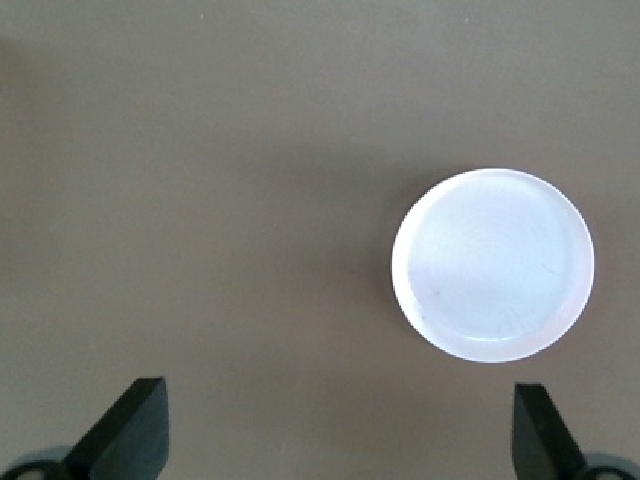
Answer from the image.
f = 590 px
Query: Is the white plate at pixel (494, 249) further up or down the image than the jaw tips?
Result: up
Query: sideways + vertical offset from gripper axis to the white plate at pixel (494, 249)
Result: 117 mm right, 48 mm down
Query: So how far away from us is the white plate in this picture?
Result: 553 mm
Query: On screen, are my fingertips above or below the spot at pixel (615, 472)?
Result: above
